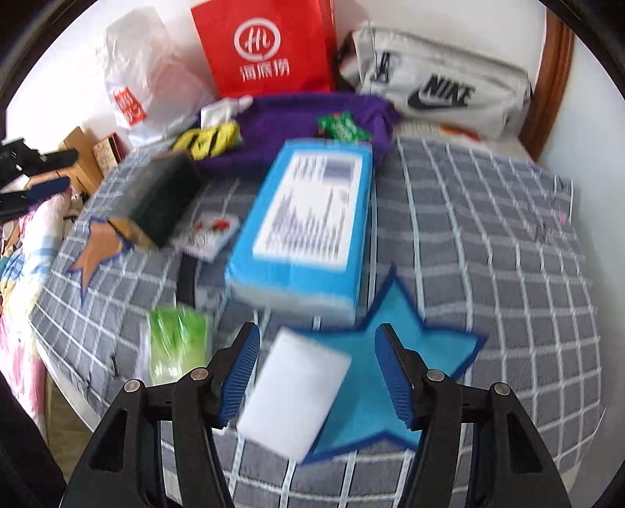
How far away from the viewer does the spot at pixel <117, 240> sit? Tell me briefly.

The spot at pixel <117, 240> is at a depth of 26.1 centimetres.

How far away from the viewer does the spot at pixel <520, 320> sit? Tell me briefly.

The spot at pixel <520, 320> is at a depth of 16.3 centimetres.

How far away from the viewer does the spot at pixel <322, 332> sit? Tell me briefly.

The spot at pixel <322, 332> is at a depth of 18.2 centimetres.

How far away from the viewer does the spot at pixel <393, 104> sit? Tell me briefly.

The spot at pixel <393, 104> is at a depth of 29.5 centimetres.

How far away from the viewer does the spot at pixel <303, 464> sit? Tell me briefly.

The spot at pixel <303, 464> is at a depth of 13.0 centimetres.

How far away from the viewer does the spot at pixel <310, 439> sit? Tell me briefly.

The spot at pixel <310, 439> is at a depth of 12.0 centimetres.

